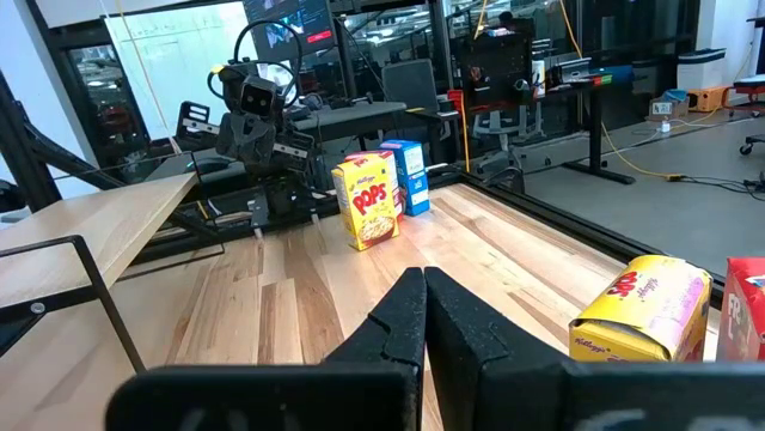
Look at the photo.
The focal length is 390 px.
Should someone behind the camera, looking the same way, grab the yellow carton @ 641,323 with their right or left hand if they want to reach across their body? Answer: Left
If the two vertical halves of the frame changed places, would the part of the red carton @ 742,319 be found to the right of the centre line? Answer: No
